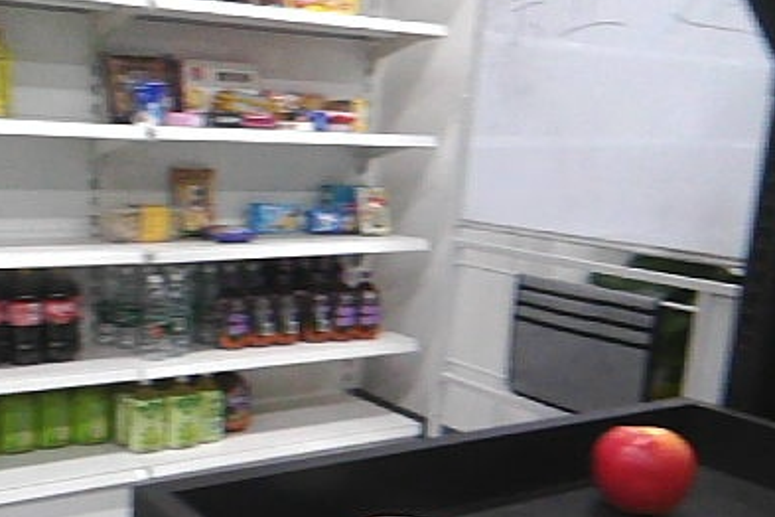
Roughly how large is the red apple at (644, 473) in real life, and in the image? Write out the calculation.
True size: about 8.5 cm
Endpoints: (644, 427), (644, 514)
Size in the image = 514 - 427 = 87 px
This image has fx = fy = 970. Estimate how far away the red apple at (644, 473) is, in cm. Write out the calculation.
Depth = focal length * true size / size in the image = 970 * 8.5 / 87 = 94.8 cm
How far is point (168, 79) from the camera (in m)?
2.668
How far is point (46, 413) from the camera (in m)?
2.623
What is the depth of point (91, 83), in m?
2.631
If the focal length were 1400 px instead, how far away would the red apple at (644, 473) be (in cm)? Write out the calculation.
Depth = focal length * true size / size in the image = 1400 * 8.5 / 87 = 136.8 cm
